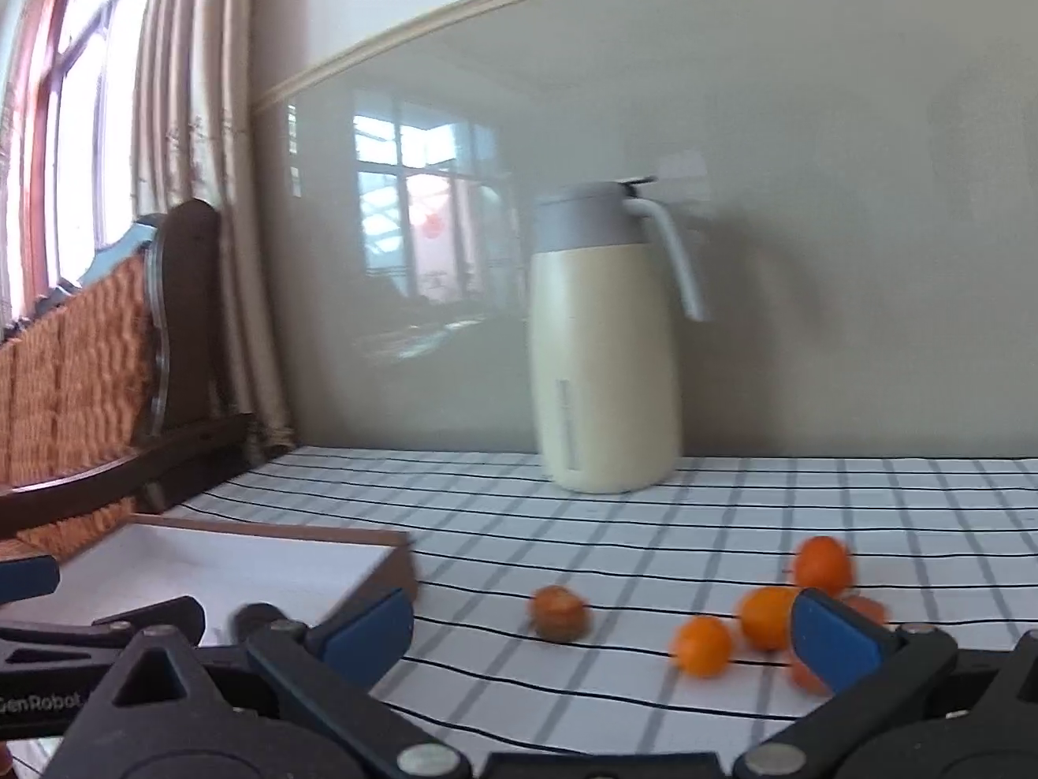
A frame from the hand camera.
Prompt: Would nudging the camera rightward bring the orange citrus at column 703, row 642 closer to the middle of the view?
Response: yes

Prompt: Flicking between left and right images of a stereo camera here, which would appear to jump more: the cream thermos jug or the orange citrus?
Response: the orange citrus

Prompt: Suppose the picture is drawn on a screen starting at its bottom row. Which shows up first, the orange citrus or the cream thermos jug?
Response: the orange citrus

